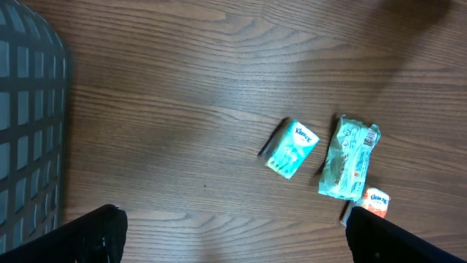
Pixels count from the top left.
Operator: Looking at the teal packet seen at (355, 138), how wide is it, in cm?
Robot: 6.1 cm
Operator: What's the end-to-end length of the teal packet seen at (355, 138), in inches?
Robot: 4.5 in
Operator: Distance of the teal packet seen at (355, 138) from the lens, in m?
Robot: 0.343 m
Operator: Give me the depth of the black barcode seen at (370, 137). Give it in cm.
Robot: 34.9 cm
